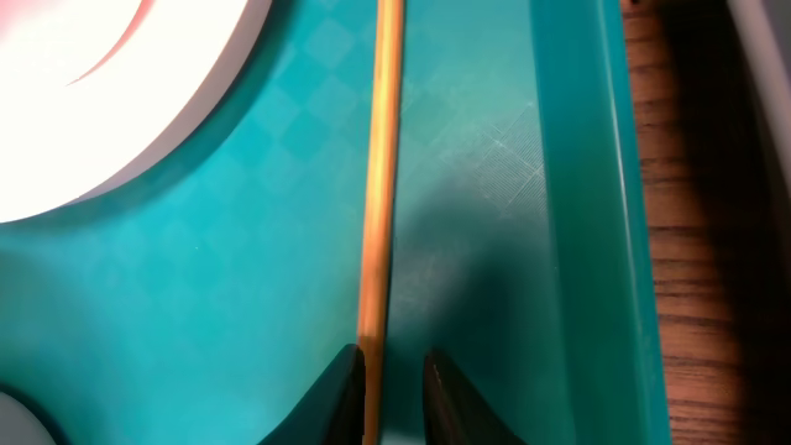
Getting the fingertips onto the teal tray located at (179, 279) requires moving 0.066 m left, 0.003 m up and 0.033 m forward.
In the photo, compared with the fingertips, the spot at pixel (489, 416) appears lower.
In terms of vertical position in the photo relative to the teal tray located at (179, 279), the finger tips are further down.
